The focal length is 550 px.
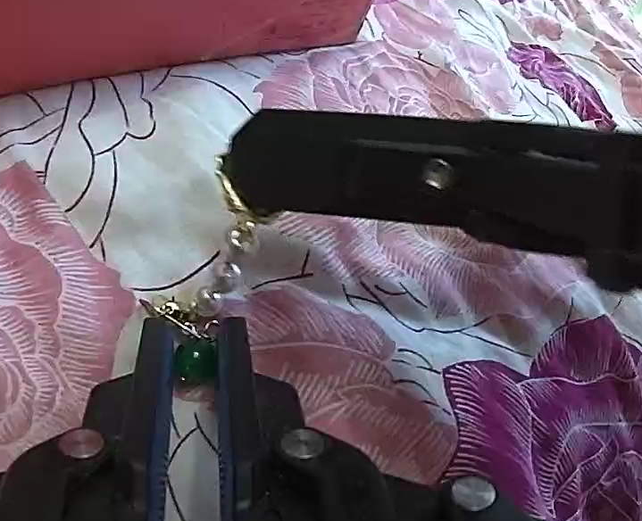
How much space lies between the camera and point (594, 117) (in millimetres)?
276

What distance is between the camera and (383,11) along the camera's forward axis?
22.9 cm

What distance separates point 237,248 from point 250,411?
52 mm

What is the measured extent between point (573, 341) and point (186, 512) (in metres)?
0.127

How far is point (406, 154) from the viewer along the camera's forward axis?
8.4 centimetres

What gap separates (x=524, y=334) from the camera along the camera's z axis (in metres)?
0.158

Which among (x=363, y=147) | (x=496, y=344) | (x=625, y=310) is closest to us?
(x=363, y=147)

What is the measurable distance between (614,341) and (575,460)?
4.9 cm

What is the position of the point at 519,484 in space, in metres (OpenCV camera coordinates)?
(0.052, 0.055, 0.123)

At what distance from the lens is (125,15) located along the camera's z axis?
125mm

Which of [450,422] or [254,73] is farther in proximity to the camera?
[254,73]

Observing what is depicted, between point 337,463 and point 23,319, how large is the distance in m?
0.073

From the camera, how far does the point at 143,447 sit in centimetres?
7.8

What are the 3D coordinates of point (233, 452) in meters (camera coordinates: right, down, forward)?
(-0.012, 0.030, 0.081)

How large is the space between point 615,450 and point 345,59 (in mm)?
167

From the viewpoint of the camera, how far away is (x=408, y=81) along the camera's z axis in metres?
0.208

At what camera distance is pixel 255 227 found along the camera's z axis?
136mm

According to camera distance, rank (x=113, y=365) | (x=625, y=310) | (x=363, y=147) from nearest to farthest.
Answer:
(x=363, y=147) < (x=113, y=365) < (x=625, y=310)

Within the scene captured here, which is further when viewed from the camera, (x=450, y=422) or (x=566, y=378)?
(x=566, y=378)

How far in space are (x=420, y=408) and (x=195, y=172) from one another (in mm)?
82

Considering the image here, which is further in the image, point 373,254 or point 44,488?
point 373,254

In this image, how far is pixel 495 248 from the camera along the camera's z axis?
0.169 meters

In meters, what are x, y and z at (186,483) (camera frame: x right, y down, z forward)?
(-0.025, 0.046, 0.102)
